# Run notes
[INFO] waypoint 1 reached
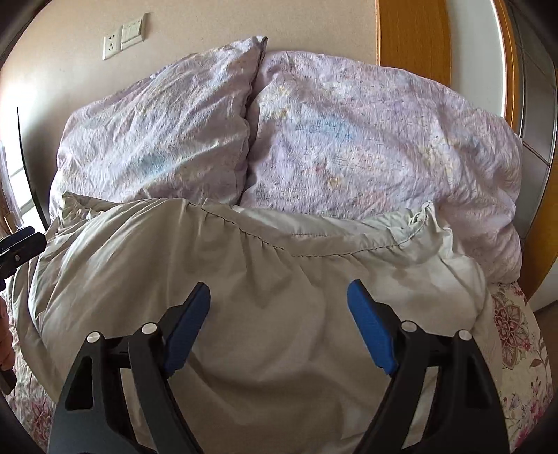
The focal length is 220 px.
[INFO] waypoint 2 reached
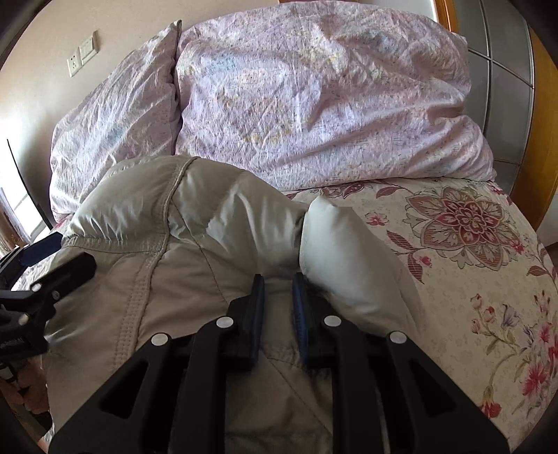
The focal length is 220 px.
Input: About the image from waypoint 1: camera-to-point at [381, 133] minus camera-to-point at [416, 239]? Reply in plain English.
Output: Around 1.9 inches deeper.
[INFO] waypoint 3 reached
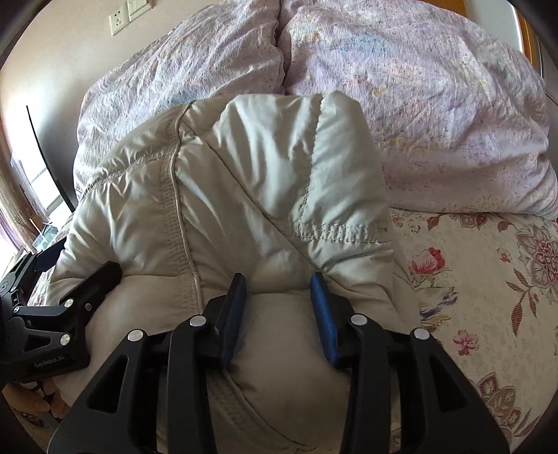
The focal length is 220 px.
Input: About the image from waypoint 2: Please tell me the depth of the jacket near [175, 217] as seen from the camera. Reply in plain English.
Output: Estimated at 4.9 inches.
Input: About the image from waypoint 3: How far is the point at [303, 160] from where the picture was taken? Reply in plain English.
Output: 4.6 inches.
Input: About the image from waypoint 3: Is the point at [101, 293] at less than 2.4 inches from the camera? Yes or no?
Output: no
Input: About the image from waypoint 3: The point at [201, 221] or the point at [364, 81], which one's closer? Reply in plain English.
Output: Should be the point at [201, 221].
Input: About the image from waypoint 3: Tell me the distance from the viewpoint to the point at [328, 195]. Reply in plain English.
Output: 4.4 inches, roughly.
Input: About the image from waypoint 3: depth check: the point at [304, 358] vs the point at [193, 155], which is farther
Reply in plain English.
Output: Farther: the point at [193, 155]
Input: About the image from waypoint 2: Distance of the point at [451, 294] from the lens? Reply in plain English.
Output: About 5.7 inches from the camera.
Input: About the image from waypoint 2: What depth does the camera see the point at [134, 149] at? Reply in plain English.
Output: 12.5 inches from the camera.
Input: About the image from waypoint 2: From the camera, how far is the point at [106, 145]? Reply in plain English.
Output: Depth: 12.9 inches.
